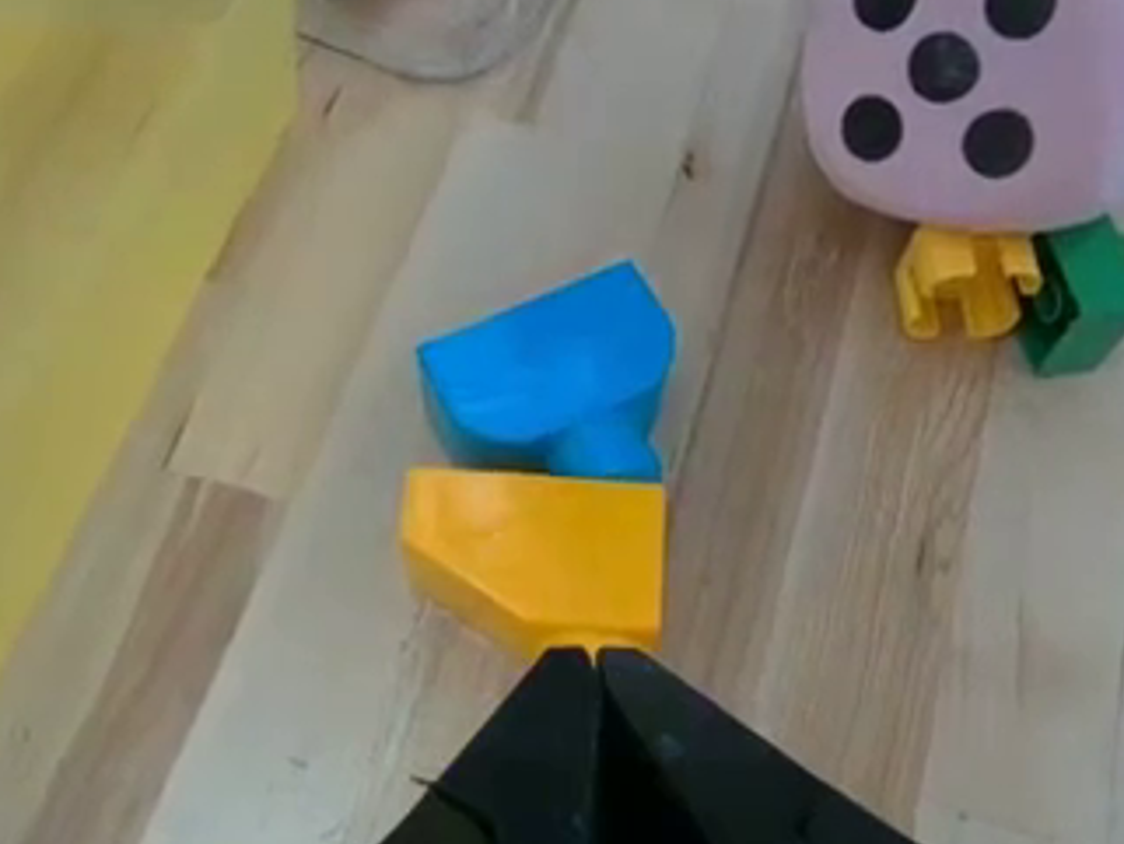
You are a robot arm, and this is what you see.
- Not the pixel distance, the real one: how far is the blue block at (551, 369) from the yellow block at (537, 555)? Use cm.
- 5.2 cm
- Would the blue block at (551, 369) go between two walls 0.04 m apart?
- No
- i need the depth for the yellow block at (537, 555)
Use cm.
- 26.7 cm
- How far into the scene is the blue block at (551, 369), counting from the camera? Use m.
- 0.290 m
